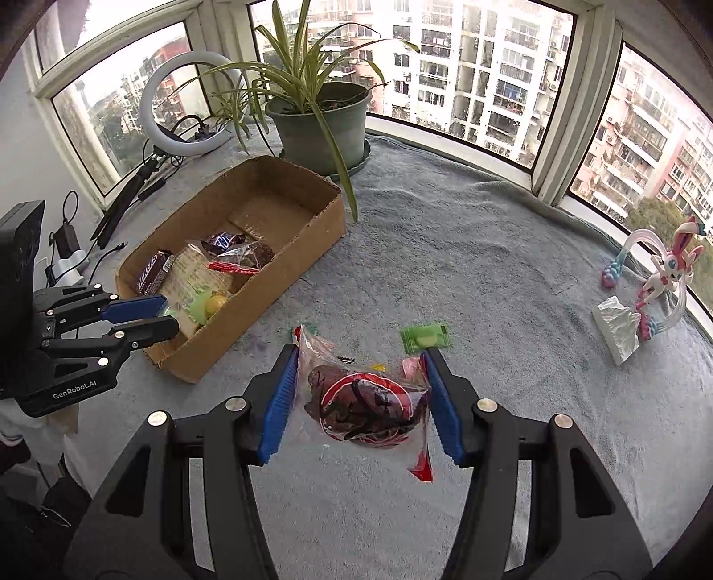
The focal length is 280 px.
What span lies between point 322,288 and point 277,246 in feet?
0.26

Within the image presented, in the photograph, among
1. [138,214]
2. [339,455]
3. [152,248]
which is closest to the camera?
[339,455]

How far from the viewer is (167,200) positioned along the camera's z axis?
405mm

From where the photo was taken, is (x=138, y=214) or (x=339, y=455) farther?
(x=138, y=214)

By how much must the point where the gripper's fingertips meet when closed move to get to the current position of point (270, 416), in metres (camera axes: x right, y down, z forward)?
(-0.028, 0.004, -0.056)

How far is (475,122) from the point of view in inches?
14.32

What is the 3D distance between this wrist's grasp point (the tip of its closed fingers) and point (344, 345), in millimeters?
129

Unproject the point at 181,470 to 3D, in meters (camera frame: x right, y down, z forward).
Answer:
(-0.053, 0.056, 0.054)

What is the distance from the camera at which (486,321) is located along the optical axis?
260 millimetres

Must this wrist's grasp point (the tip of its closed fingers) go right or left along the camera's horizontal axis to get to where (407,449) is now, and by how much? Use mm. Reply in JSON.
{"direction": "right", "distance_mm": 19}

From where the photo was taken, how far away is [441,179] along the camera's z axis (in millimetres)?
384

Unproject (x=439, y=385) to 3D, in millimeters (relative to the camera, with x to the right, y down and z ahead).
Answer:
(29, 37, 89)

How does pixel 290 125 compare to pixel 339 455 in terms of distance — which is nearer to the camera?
pixel 339 455

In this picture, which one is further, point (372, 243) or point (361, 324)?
point (372, 243)

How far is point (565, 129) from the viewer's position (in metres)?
0.24

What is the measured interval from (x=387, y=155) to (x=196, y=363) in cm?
40.8

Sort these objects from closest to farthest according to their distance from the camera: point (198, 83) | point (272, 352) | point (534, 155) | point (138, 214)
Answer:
1. point (272, 352)
2. point (534, 155)
3. point (138, 214)
4. point (198, 83)

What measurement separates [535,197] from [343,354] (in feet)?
1.15

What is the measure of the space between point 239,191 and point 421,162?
28.4 centimetres

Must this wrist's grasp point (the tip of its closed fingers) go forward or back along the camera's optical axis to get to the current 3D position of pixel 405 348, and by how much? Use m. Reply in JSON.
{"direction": "forward", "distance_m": 0.121}

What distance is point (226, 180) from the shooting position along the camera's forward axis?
32.2 centimetres

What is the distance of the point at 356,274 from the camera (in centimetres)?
29.7

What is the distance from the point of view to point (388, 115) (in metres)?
0.45

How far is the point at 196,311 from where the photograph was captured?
0.22 meters

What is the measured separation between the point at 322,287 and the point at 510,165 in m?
0.36

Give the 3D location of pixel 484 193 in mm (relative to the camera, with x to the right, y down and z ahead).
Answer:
(187, -130, 361)

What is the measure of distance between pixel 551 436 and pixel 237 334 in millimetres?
266
